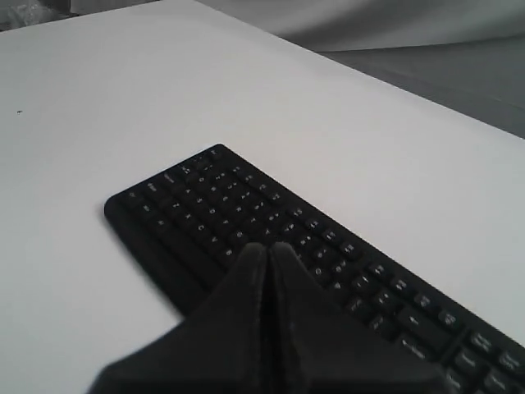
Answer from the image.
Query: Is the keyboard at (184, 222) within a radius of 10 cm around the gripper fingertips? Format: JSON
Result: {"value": false}
